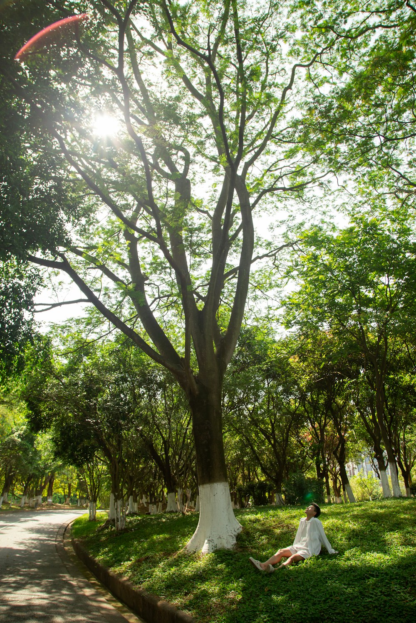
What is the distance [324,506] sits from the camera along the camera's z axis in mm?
12156

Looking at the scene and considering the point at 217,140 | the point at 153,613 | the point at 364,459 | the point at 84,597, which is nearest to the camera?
the point at 153,613

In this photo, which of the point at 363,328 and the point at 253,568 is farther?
the point at 363,328

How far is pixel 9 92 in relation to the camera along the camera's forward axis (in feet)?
20.9

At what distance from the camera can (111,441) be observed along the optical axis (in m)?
13.7

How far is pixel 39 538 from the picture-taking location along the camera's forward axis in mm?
15672

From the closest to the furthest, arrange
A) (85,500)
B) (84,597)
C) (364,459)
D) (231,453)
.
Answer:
(84,597), (231,453), (364,459), (85,500)

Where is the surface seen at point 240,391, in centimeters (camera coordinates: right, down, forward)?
(141, 353, 1725)

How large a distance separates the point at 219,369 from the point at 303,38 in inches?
293

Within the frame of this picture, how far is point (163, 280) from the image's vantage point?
11.4 meters

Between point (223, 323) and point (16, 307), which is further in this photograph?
point (223, 323)

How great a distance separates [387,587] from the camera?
4273 millimetres

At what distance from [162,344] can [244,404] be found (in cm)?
1025

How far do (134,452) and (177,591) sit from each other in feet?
30.6

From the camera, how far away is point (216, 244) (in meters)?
9.44

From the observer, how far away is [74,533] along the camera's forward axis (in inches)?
709

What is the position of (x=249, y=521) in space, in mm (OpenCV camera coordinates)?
(976, 4901, 9180)

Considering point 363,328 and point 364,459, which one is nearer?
point 363,328

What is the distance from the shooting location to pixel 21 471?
36156mm

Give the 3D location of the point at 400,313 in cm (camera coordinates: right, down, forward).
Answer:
(494, 5, 1006)

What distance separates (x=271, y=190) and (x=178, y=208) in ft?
10.4

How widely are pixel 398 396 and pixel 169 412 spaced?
9781mm

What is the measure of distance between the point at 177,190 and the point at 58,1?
4.54m
